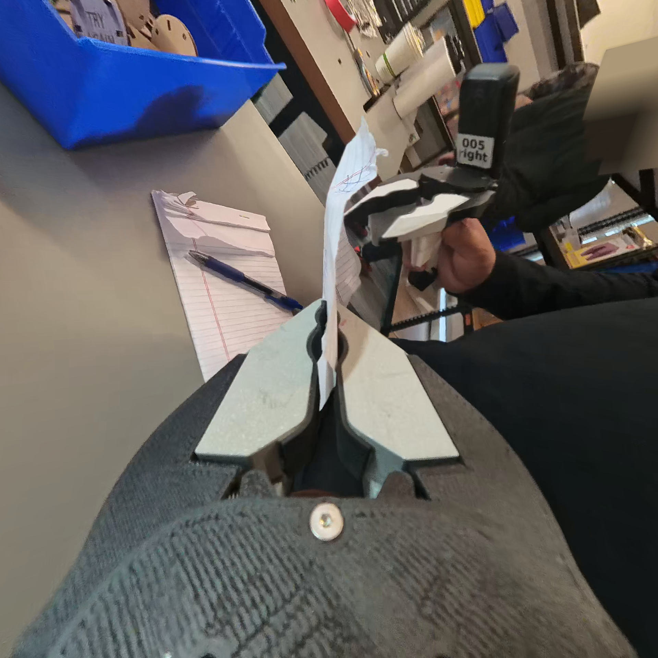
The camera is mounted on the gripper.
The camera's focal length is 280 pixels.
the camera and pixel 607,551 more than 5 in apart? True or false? true
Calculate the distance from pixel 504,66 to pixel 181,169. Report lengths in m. 0.305 m
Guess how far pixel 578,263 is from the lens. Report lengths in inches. 56.7 in
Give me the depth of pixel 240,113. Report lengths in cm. 37.2 cm
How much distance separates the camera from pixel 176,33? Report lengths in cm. 23.4 cm
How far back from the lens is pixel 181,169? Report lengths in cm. 28.1 cm
